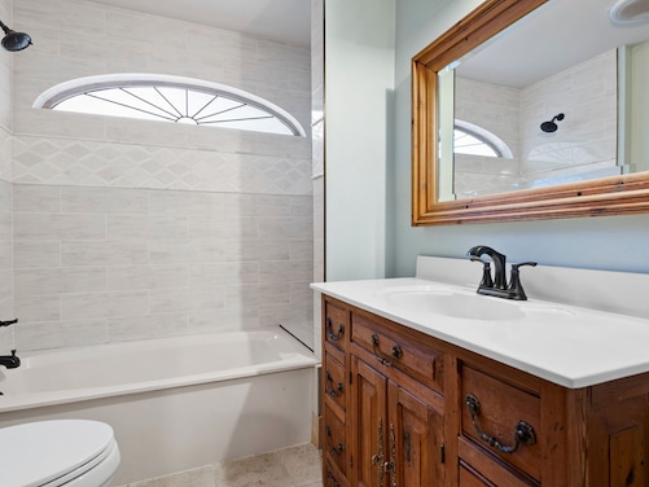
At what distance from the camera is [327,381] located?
1.41 meters

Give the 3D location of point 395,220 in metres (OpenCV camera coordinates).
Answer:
(0.38, -0.13, 1.87)

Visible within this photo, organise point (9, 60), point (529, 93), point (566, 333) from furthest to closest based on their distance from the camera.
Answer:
1. point (9, 60)
2. point (529, 93)
3. point (566, 333)

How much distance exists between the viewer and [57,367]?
5.88 ft

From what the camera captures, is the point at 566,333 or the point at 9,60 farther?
the point at 9,60

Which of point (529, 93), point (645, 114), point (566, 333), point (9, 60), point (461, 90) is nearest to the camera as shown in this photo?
point (566, 333)

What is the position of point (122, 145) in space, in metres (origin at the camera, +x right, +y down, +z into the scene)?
(-1.30, -0.63, 2.03)

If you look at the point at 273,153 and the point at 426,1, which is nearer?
the point at 426,1

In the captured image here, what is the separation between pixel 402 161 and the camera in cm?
180

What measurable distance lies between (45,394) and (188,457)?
69 centimetres

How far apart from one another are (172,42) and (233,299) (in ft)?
5.91

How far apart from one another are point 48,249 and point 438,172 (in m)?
2.22

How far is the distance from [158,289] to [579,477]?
2.17 meters

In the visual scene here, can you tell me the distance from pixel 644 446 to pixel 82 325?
8.01ft

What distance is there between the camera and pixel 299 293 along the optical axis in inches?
101

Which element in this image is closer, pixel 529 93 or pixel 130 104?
pixel 529 93

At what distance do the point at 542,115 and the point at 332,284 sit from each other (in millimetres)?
965

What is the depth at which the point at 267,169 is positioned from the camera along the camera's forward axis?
2.44 meters

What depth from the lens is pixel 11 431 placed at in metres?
1.01

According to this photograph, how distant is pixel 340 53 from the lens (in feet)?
5.64

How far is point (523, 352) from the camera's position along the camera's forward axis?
2.07 ft

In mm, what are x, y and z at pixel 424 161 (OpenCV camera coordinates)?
(465, -393, 1633)

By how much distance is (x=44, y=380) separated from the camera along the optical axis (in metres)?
1.74
